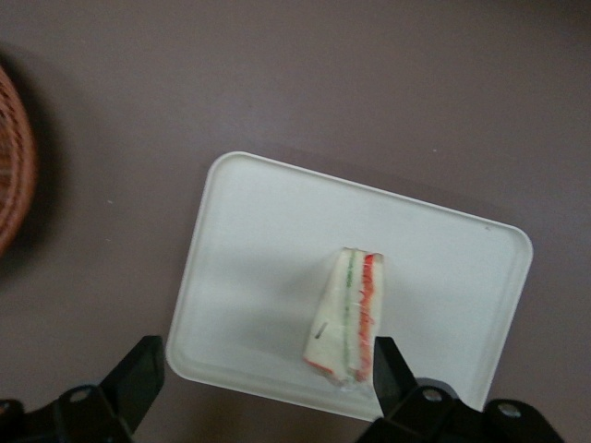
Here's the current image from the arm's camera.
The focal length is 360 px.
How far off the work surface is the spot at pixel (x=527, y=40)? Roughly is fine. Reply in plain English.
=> Measured up from the work surface, the spot at pixel (x=527, y=40) is at 0.00 meters.
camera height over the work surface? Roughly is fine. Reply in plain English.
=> The lens's height over the work surface is 0.41 meters.
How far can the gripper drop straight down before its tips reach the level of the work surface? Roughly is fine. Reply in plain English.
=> To bring its tips level with the work surface, the hand must descend 0.25 meters.
